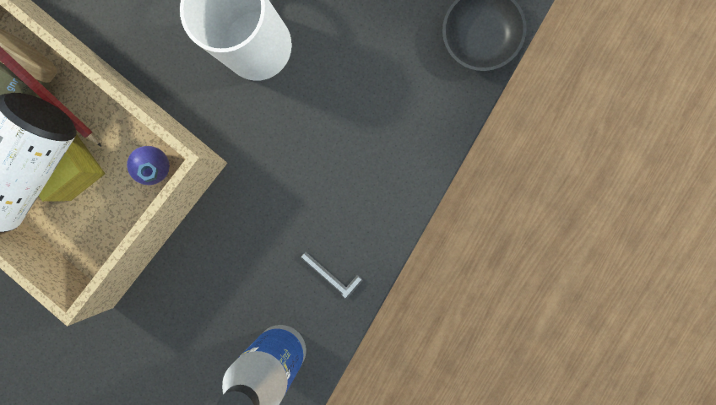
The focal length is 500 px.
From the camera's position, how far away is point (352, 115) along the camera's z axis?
1.670 feet

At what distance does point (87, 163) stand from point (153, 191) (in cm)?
7.0

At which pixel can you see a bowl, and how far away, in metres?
(484,32), 0.493 metres

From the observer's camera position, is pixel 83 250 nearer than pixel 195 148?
No

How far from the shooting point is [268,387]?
40.0 cm

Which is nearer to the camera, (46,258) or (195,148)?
(195,148)

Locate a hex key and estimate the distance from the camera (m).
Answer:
(331,278), 0.506 m

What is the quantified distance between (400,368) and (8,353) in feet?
2.634

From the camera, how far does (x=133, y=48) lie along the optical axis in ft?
1.728

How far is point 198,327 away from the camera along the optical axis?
526 mm

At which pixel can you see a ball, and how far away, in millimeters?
(147, 157), 486 millimeters

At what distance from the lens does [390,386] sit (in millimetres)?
1150

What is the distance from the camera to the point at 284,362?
43.8 centimetres

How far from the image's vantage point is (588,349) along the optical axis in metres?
1.113

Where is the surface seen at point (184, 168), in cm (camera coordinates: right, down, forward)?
(-15.6, -3.1, 44.7)

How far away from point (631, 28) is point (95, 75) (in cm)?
109.2

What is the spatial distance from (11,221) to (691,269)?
1238 mm

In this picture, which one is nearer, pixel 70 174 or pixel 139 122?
pixel 70 174

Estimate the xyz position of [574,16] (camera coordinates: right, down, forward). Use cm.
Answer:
(48.2, -41.4, 110.3)

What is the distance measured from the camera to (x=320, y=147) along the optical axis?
1.681 feet
